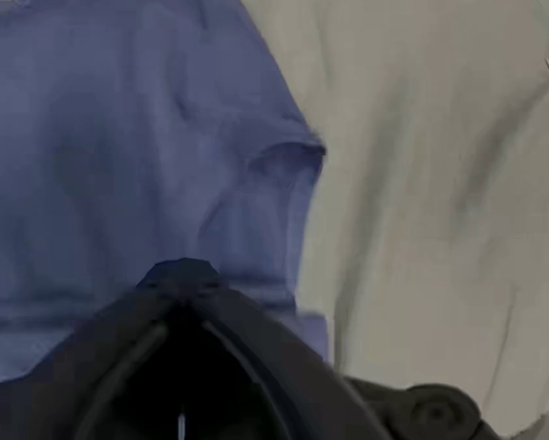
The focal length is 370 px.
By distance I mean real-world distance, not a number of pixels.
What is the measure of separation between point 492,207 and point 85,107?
0.296 meters

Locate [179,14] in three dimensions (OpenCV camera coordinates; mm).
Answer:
(-70, -159, 248)

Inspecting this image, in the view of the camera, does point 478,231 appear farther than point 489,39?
No

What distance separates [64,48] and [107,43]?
36mm

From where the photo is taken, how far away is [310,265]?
0.697 ft

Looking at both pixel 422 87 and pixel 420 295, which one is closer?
pixel 420 295

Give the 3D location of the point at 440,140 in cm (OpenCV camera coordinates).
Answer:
(12.3, -5.0, 25.4)

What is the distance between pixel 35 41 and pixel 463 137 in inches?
13.53

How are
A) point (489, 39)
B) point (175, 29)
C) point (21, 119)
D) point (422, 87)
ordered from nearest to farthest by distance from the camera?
1. point (21, 119)
2. point (175, 29)
3. point (422, 87)
4. point (489, 39)

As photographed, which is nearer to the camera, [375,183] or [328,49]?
[375,183]

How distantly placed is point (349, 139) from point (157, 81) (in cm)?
13.6

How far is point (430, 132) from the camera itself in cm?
25.5

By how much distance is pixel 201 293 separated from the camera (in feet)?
0.308

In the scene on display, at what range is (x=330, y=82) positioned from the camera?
10.03 inches

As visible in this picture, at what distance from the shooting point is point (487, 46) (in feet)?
0.987

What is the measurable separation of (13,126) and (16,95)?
0.027m

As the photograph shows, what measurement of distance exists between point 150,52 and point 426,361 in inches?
10.69

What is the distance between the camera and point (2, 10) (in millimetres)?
229

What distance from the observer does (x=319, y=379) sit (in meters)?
0.071

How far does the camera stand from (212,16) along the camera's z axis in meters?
0.253

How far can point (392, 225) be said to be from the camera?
0.745 ft

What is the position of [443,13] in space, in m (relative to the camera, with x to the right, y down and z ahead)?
(0.179, -0.183, 0.305)

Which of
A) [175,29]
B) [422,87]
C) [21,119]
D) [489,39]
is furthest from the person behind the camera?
[489,39]
